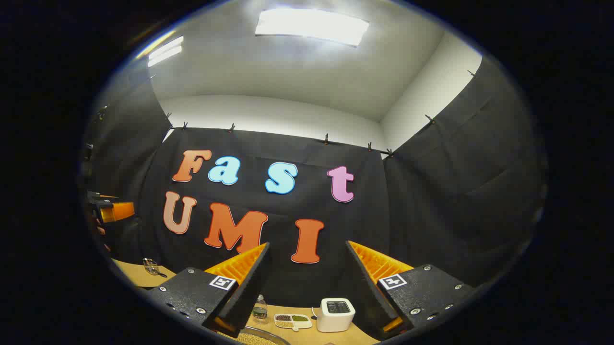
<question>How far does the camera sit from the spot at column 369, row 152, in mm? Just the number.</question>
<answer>973</answer>
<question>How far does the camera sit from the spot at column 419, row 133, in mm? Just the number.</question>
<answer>638</answer>
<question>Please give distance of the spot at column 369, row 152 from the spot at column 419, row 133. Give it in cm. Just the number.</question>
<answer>38.3</answer>
